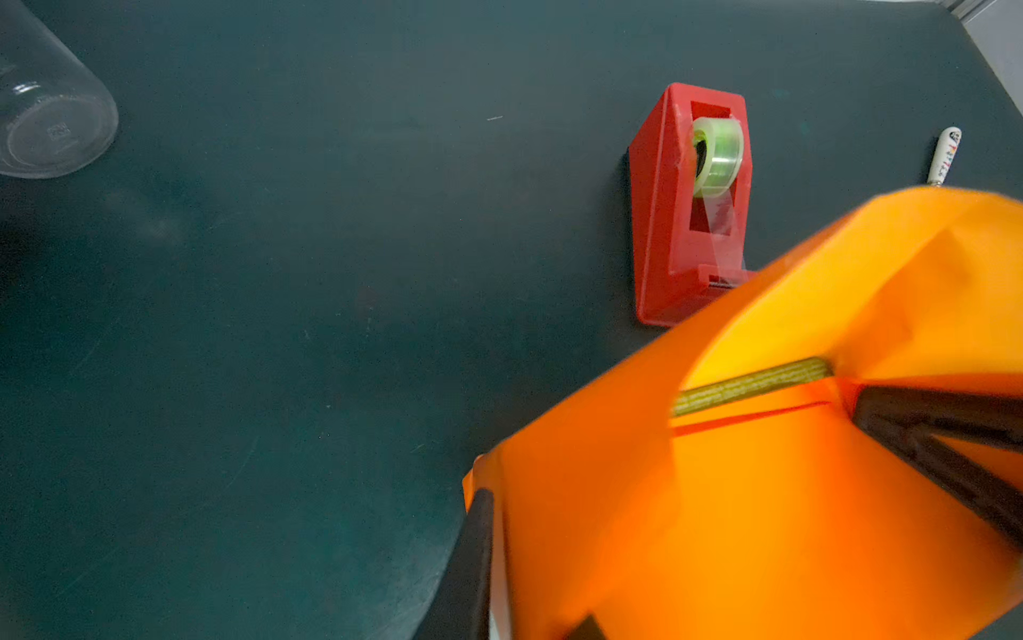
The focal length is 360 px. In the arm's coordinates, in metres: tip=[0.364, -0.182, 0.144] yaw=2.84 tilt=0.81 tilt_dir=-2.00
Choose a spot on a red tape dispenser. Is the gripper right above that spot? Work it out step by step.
Red tape dispenser: at (690, 161)
Spot straight below the gripper: (502, 517)
Gap right in the image: about 0.133 m
Gap up in the image: about 0.178 m
Image right, in the arm's axes = (cos(yaw), sin(yaw)) = (cos(2.84), sin(2.84)) = (-0.955, 0.297)
Image up, in the arm's axes = (-sin(yaw), cos(yaw)) = (-0.297, -0.955)
Move = gap right * image right + gap up * image up = 0.133 * (-0.955, 0.297) + 0.178 * (-0.297, -0.955) = (-0.180, -0.130) m
New position = tip + move = (0.364, -0.182) + (-0.180, -0.130) = (0.184, -0.312) m
Distance to move = sqrt((-0.180)^2 + (-0.130)^2) = 0.222 m
Lined up (within 0.02 m)? 0.222 >= 0.02, so no
